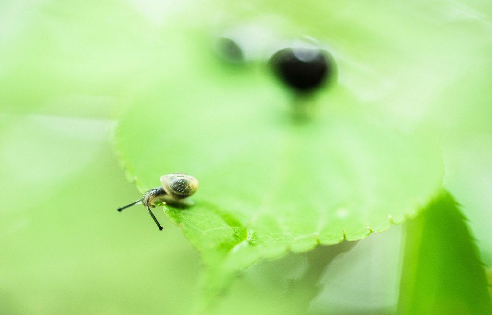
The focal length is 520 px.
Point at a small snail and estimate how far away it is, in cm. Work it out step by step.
Location: (167, 191)
Opposite edges: (118, 210), (194, 177)
Size in the image = sqrt((194 - 118)^2 + (210 - 177)^2) = 83 px
Real size: about 1.1 cm
Distance from the camera = focal length * real size / size in the image = 520 * 1.1 / 83 = 6.9 cm
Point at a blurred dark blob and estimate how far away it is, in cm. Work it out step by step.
Location: (304, 67)
Opposite edges: (268, 62), (336, 71)
Size in the image = sqrt((336 - 268)^2 + (71 - 62)^2) = 69 px
Real size: about 1.3 cm
Distance from the camera = focal length * real size / size in the image = 520 * 1.3 / 69 = 9.8 cm
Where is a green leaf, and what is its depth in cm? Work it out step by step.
Location: (268, 161)
Opposite edges: (121, 121), (426, 203)
Size in the image = sqrt((426 - 121)^2 + (203 - 121)^2) = 316 px
Real size: about 4.9 cm
Distance from the camera = focal length * real size / size in the image = 520 * 4.9 / 316 = 8.1 cm
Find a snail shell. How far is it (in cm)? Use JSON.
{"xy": [179, 185], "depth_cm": 6.9}
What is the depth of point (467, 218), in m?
0.09
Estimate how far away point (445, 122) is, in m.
0.10
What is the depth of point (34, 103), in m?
0.10
